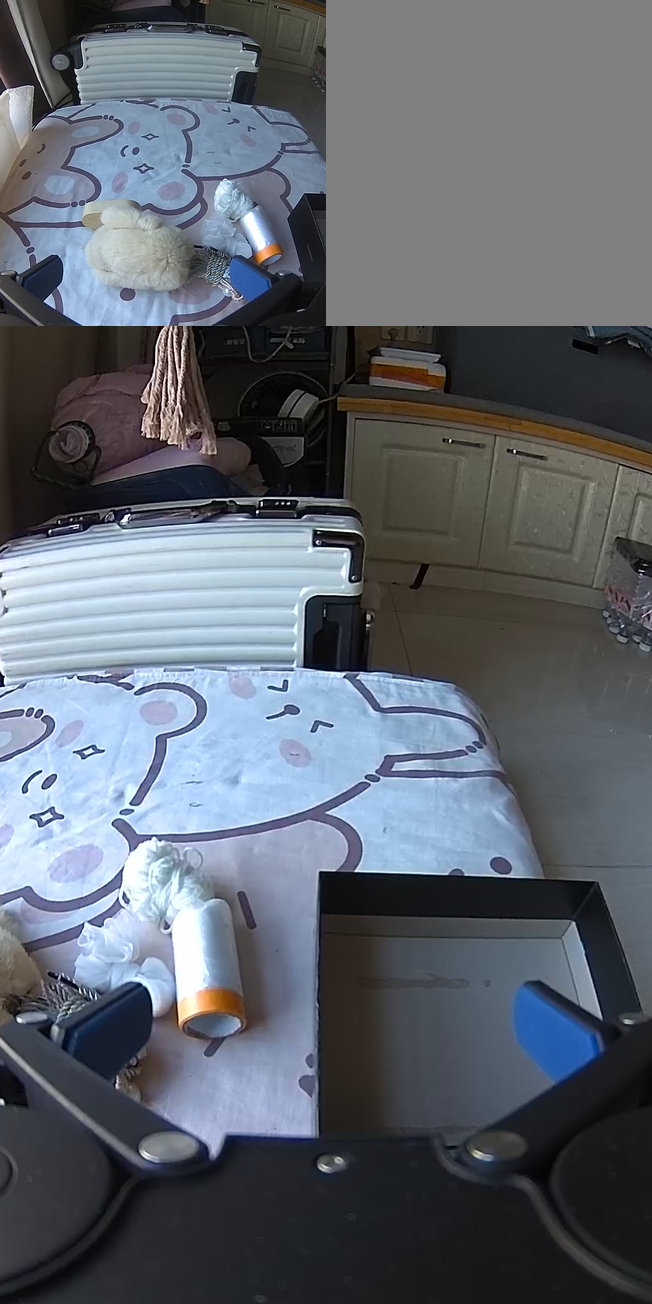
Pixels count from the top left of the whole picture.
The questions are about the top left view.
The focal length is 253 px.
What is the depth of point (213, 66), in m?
0.557
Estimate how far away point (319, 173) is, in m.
0.460
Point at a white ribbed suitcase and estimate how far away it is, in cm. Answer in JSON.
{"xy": [164, 66], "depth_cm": 56.5}
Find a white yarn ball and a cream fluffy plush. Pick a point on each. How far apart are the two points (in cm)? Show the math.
White yarn ball: at (231, 199), depth ≈ 36.8 cm
Cream fluffy plush: at (136, 252), depth ≈ 28.8 cm
Difference in the image plane ≈ 15.3 cm
Depth difference = 36.8 - 28.8 = 8.0 cm
Straight-line distance = √(difference in the image plane² + depth difference²) = √(15.3² + 8.0²) = 17.3 cm
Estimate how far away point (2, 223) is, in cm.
41.7
